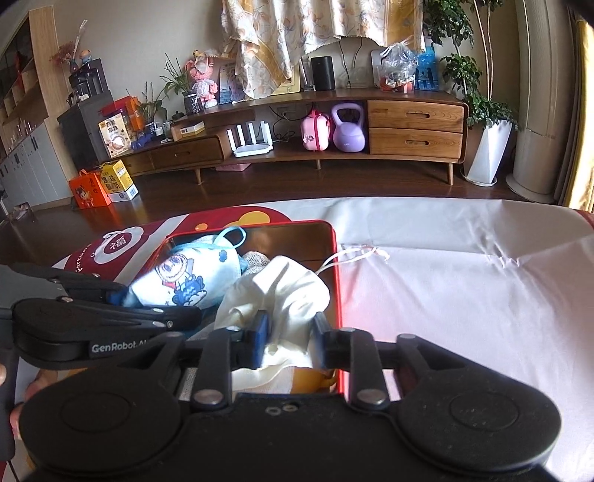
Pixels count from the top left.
What is the depth value of pixel (x=405, y=169), in feet?
Answer: Depth: 4.8 feet.
Based on this photo, what's the distance between pixel (x=132, y=125) and pixel (x=156, y=324), in feet?
Answer: Around 7.5 feet, point to point.
camera-to-pixel (x=132, y=125) minus camera-to-pixel (x=343, y=64), in feet?
Answer: Something like 1.5 feet.
Which is the more distant of pixel (x=133, y=414) and pixel (x=156, y=324)?
Answer: Looks like pixel (x=156, y=324).
Could you figure out which of pixel (x=329, y=108) and pixel (x=152, y=238) is farther away?
Answer: The more distant is pixel (x=329, y=108).
